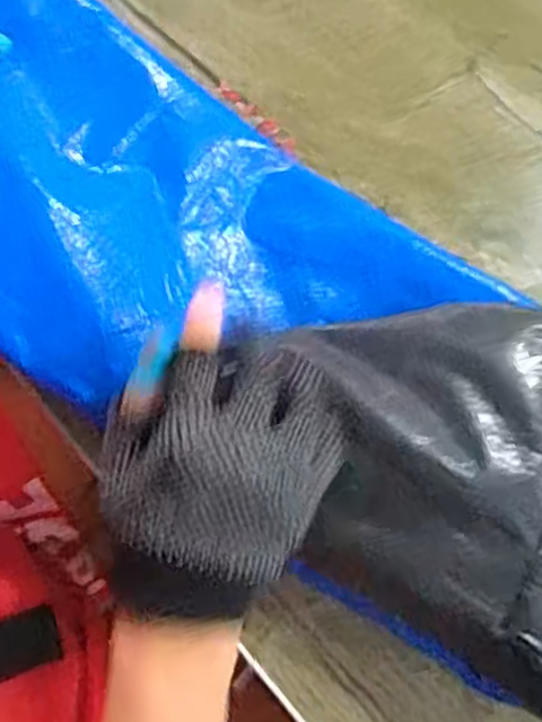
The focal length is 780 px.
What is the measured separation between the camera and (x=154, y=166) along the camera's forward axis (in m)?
0.42

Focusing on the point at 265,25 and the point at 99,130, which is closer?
the point at 99,130

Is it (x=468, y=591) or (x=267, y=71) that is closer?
(x=468, y=591)

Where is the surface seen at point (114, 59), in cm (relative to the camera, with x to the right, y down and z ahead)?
(-8.8, -17.0, 41.2)

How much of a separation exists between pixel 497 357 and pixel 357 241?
0.337ft

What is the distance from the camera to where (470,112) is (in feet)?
1.66

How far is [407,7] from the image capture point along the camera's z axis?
522 mm

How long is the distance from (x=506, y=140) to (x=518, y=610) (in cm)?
28.7

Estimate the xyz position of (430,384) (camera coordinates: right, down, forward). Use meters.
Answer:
(0.078, 0.009, 0.403)

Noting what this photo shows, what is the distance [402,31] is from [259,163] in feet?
0.53

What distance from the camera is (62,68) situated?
402 mm

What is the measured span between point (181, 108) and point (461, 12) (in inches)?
9.07

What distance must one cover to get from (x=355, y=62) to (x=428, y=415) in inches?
9.93

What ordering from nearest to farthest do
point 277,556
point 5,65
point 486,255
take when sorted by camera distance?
point 277,556
point 5,65
point 486,255

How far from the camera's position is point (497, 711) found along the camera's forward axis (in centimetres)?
41.9

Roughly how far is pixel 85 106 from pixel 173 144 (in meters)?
0.05

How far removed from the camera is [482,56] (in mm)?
519

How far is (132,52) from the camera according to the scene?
0.42 meters

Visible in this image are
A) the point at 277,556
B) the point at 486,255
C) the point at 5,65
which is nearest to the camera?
the point at 277,556

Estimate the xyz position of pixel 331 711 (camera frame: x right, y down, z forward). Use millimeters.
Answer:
(27, 165, 414)

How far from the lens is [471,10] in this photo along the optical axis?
527 millimetres

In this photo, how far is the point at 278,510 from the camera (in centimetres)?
34.2

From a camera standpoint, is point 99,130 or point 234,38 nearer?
point 99,130
